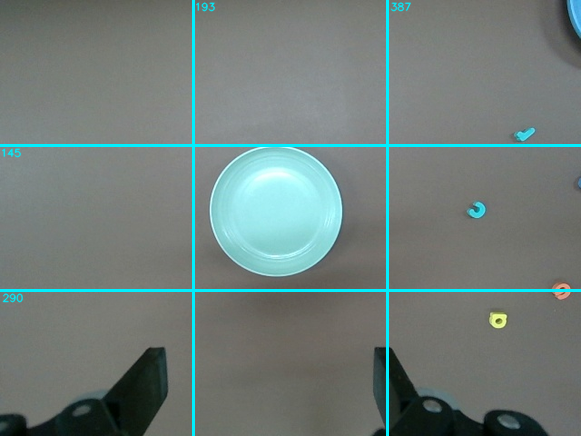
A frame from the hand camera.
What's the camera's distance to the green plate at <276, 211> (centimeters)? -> 54.4 cm
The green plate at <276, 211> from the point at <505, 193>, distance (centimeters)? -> 35.7 cm
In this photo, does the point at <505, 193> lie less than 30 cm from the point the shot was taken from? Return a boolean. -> False
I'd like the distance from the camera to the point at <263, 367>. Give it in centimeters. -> 59.0 cm
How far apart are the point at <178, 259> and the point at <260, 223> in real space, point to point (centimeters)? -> 14.7 cm
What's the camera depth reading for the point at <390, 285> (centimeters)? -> 56.8 cm
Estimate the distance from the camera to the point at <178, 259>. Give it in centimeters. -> 56.4 cm
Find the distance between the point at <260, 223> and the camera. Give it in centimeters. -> 54.7 cm
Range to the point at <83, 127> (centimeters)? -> 53.3 cm
